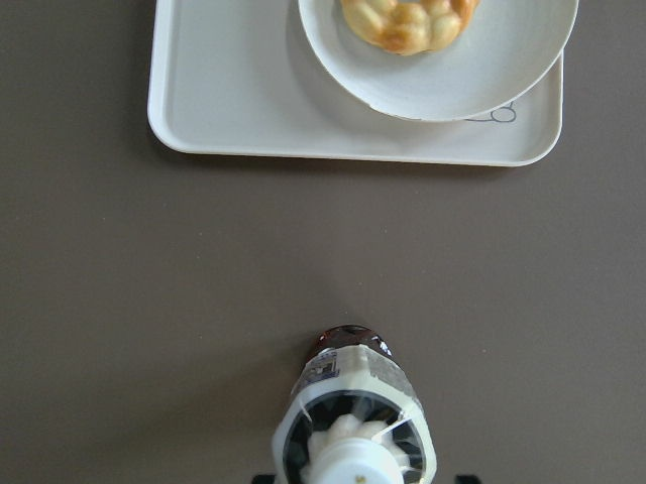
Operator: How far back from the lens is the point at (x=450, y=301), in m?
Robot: The camera is 0.346 m from the point at (x=450, y=301).
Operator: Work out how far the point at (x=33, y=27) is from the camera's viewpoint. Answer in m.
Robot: The point at (x=33, y=27) sits about 0.376 m away.
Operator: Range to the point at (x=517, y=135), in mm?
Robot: 350 mm.
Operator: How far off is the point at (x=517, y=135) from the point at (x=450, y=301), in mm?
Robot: The distance is about 135 mm.
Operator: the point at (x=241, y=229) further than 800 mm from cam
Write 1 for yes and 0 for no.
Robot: 0
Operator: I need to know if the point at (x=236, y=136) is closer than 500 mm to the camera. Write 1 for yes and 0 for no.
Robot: 1
